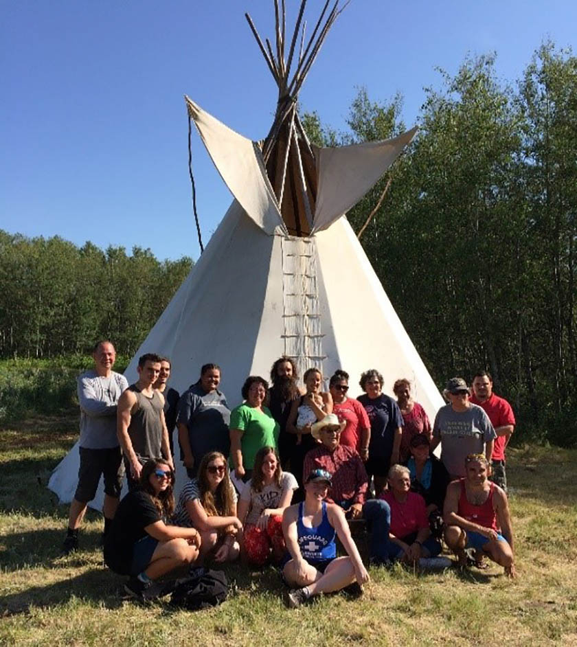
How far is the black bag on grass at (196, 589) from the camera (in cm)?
306.8
